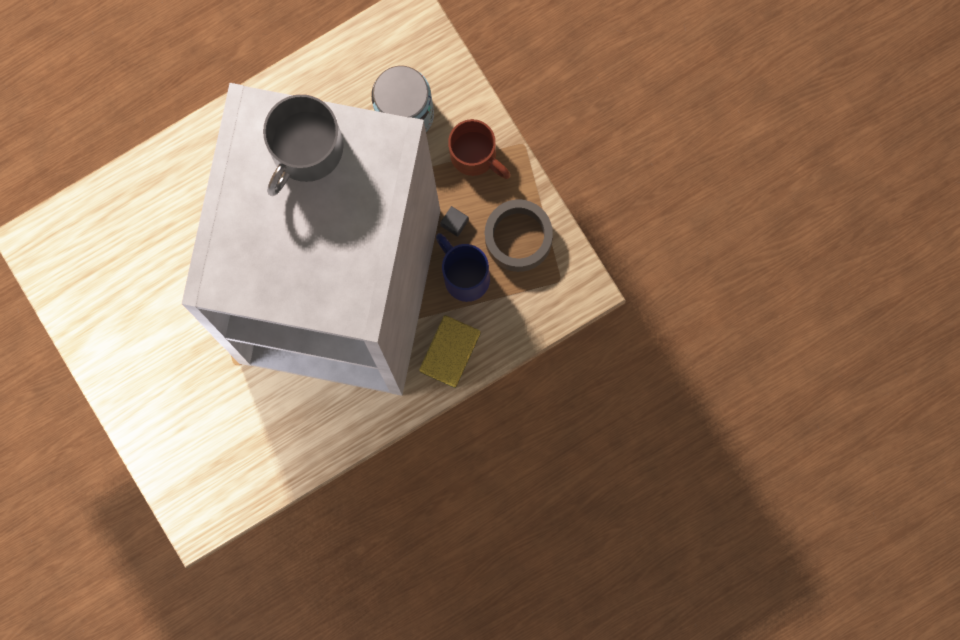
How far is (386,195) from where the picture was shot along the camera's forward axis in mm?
2930

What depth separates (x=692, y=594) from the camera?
13.424 ft

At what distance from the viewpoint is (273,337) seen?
126.06 inches

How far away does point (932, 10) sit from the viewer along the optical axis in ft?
13.87

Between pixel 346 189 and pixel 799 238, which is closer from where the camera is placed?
pixel 346 189

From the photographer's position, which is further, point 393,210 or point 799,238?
point 799,238

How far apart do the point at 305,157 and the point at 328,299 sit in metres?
0.18

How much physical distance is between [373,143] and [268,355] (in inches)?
25.28

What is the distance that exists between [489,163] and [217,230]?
0.68 metres

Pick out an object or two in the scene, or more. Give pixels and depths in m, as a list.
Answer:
- mug [301, 140]: 2.937 m

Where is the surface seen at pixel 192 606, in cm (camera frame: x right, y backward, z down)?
(-49.7, -410.4, 49.6)

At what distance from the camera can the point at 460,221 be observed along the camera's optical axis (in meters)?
3.50

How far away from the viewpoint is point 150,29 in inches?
167.34

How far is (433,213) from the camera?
341.0 cm

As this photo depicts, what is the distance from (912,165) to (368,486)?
111.2cm

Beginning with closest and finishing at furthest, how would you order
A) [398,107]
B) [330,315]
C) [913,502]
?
[330,315] → [398,107] → [913,502]

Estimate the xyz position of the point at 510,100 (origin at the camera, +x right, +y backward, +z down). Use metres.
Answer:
(0.054, -4.220, -0.390)

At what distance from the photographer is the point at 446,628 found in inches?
161.07
